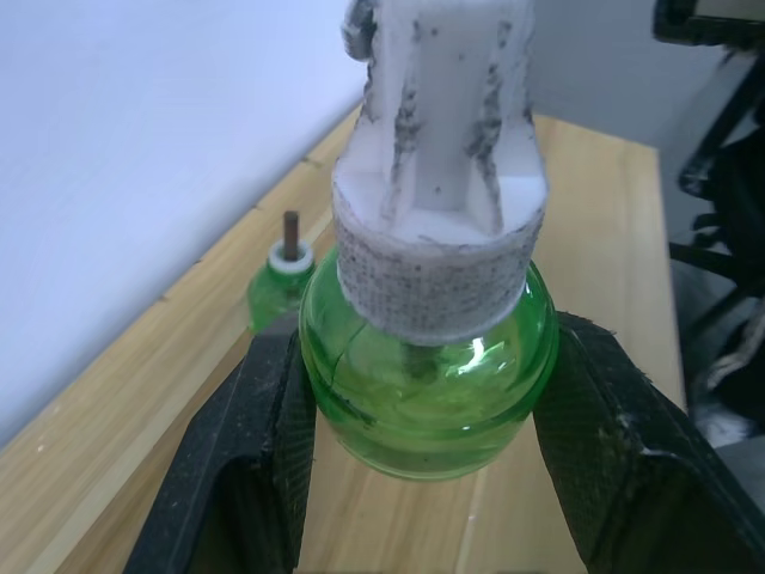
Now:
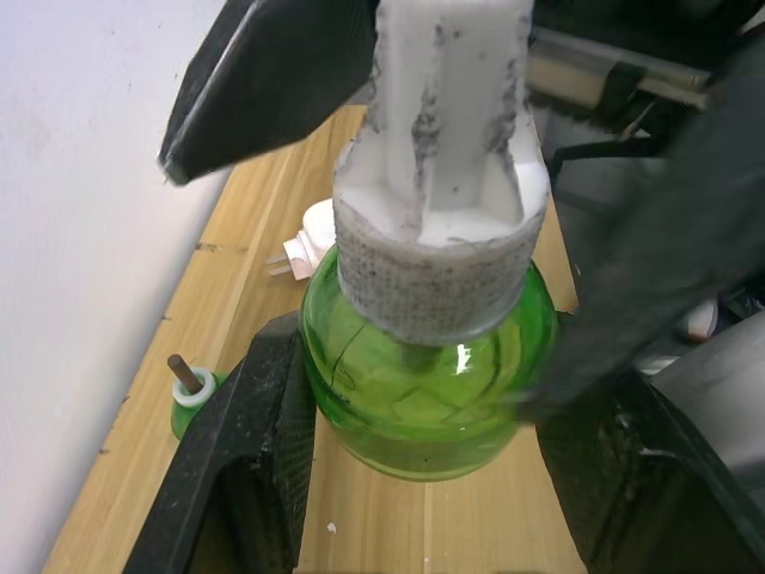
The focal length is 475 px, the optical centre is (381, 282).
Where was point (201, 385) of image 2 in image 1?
[300, 255]
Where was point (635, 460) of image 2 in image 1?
on the gripper
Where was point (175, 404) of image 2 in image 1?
[262, 271]
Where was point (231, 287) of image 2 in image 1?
[328, 203]
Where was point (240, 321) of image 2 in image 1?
[330, 234]
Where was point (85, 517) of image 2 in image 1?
[126, 351]
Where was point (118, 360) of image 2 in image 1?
[196, 231]
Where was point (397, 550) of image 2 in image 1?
[439, 498]
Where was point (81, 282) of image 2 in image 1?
[197, 139]
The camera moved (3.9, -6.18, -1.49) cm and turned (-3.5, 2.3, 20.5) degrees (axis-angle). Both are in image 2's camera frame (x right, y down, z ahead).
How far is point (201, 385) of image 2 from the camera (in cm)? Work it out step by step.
Same point in image 1: (300, 255)
Lens distortion: small
Without the rotation = (300, 255) rotated by (3.5, -2.3, -20.5) degrees = (271, 260)
Parallax in y = 260 - 385 = -125 px
Pixels from centre = 260 - 282 = -22 px
Depth = (focal length × move down - pixels from centre × move ahead) / parallax = (475 × (-6.18) - (-22) × (-1.49)) / (-125) = (-2935.5 - 32.78) / (-125) = -2968.28 / (-125) = 23.7 cm
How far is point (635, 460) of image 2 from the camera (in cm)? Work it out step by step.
Same point in image 1: it moves with the camera, so can't triangulate
Estimated depth ≈ 5.8 cm
